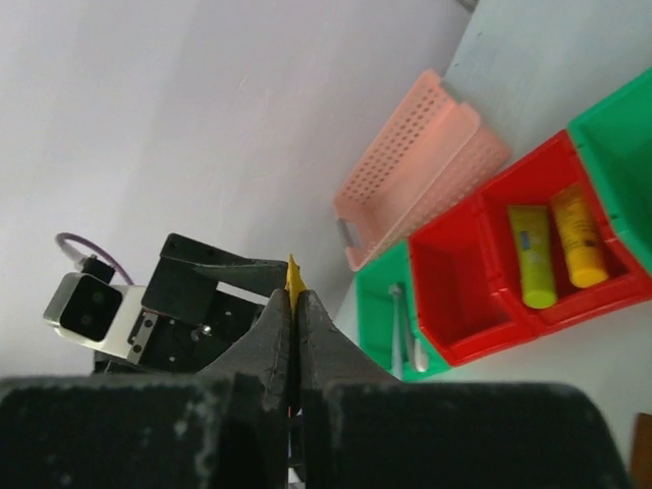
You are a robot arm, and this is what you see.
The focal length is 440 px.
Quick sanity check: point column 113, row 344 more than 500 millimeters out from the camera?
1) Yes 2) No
2) No
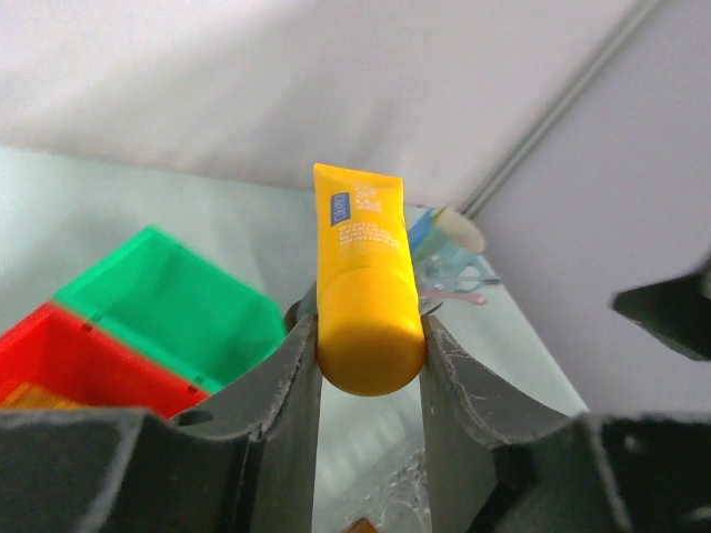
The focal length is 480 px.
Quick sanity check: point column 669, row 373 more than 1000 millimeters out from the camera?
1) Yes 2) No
2) No
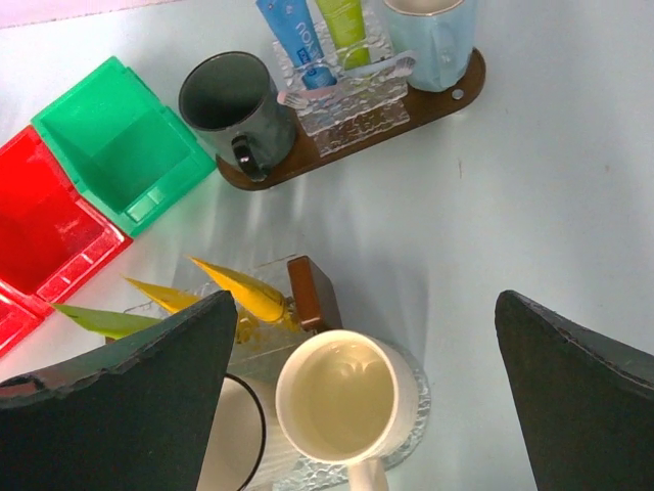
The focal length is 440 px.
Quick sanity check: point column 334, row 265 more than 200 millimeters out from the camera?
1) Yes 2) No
1) Yes
